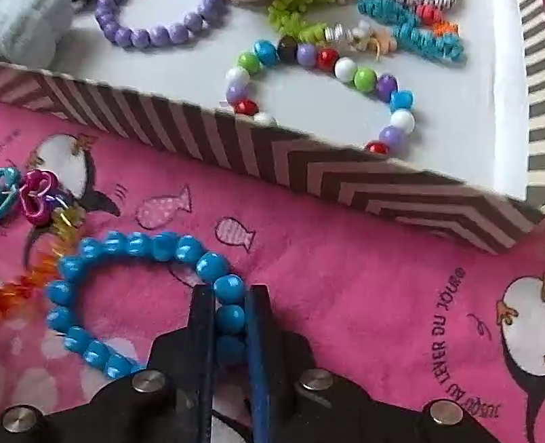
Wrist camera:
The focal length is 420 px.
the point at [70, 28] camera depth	19 centimetres
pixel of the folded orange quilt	no folded orange quilt in this image
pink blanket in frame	yes
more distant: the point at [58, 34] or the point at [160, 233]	the point at [58, 34]
